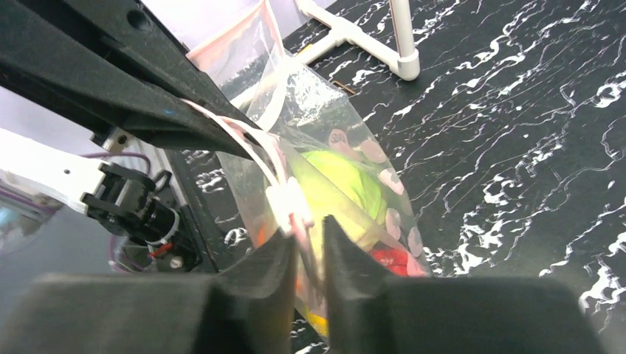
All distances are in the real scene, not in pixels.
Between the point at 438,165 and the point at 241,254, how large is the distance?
0.997ft

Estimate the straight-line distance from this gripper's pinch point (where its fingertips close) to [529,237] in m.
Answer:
0.313

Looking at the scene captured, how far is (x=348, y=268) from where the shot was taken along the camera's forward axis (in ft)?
0.280

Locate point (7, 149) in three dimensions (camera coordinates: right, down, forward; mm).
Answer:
(-360, -36, 372)

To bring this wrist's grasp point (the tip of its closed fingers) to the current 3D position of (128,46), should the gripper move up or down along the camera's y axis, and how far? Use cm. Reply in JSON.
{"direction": "up", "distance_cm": 7.6}

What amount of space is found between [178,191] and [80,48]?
0.489 m

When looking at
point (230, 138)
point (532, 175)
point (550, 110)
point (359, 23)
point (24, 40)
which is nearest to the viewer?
point (24, 40)

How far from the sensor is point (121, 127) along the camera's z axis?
6.76 inches

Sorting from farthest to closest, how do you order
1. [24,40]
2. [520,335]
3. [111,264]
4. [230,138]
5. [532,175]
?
[111,264] → [532,175] → [230,138] → [24,40] → [520,335]

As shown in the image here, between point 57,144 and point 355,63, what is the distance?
0.638m

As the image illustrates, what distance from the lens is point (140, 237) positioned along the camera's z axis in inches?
19.16

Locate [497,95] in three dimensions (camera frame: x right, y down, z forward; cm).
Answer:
(26.5, -12.3, 45.8)

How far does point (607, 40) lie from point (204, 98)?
0.570m

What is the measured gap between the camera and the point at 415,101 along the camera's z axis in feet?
1.656

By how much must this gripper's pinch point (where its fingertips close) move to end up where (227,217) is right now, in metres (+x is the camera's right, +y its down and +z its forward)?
(-0.135, 0.041, 0.361)

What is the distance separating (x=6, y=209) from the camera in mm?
667

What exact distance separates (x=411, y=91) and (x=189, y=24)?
1.574 ft

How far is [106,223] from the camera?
0.426m

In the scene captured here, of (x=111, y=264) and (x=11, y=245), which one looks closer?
(x=111, y=264)

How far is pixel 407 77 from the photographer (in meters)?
0.515

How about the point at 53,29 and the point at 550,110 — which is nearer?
the point at 53,29

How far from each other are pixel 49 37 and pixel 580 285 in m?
0.439

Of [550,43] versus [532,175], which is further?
[550,43]

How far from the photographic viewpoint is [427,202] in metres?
0.410

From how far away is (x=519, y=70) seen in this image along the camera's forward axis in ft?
1.538

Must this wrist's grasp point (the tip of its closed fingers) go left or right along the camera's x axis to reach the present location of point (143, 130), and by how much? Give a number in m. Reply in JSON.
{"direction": "left", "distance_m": 0.094}

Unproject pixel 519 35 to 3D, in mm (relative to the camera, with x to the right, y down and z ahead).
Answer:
(328, -232, 504)
